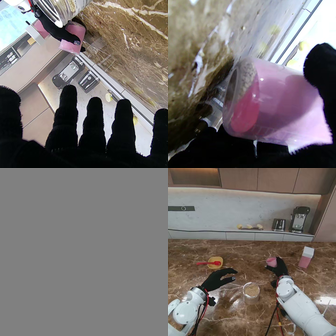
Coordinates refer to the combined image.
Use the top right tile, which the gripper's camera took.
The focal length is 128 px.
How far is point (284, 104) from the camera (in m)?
0.08
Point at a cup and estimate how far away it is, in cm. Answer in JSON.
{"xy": [270, 102], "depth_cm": 8.0}
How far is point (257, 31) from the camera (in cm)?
11.1
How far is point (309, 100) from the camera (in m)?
0.08
